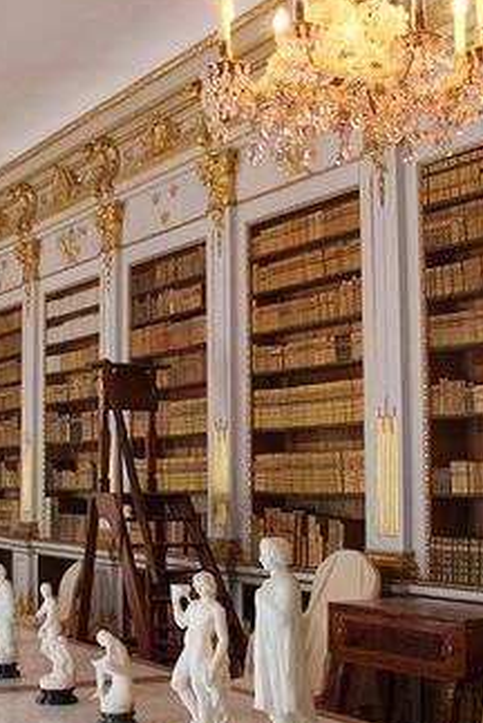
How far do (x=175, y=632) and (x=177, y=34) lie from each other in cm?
365

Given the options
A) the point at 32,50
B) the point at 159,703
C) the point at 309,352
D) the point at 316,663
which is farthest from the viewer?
the point at 32,50

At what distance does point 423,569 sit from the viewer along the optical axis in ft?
20.7

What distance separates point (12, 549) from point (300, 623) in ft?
28.3

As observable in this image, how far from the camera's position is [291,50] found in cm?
363

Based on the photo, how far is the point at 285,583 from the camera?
8.79 feet

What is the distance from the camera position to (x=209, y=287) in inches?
327

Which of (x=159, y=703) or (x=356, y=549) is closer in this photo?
(x=159, y=703)

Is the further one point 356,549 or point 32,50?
point 32,50

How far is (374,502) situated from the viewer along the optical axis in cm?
661

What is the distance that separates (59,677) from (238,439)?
4.32 metres

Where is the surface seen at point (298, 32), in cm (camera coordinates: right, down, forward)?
(15, -88, 360)

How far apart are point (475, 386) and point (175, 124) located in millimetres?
3330

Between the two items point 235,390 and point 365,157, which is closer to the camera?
point 365,157

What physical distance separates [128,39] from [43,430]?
3498 mm

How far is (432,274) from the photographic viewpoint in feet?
21.1

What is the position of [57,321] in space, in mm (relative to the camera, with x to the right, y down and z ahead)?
(-1479, -323, 10731)

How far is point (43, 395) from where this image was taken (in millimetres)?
10713

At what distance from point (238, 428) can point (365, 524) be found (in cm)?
133

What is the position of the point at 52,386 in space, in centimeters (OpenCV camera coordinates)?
(-151, 20, 1071)

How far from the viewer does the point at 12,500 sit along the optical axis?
11.8 m

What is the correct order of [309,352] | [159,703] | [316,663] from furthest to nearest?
[309,352] → [316,663] → [159,703]

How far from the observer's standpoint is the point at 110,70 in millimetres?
9167
